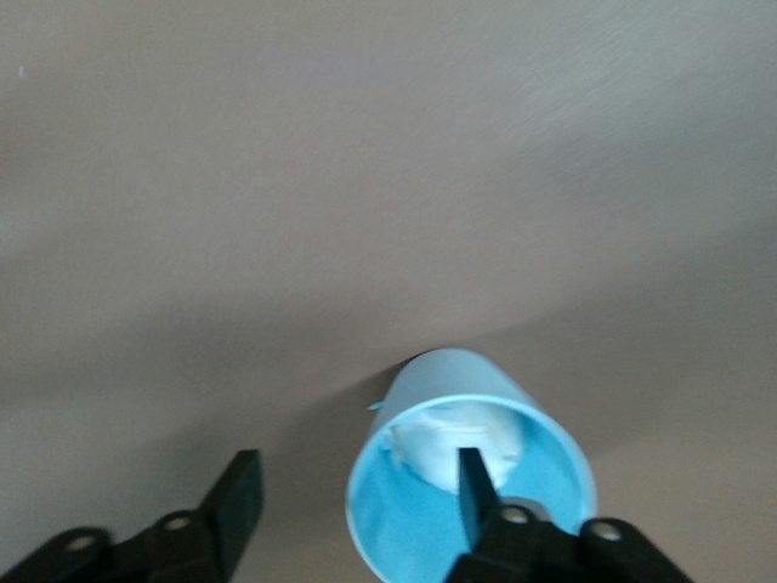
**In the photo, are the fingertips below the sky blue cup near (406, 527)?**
no

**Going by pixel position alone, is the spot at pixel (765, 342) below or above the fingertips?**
above

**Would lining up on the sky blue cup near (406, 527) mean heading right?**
yes

